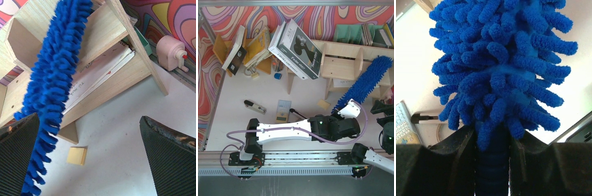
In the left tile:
The point at (64, 141) has a depth from the camera of 23.1 inches.
As the crow flies, the duster at (54, 82) to the yellow block at (77, 156) is 13.8 inches.
From the look of it, the duster at (54, 82) is 9.4 inches from the camera.
The point at (115, 91) has a depth from the camera of 15.9 inches.
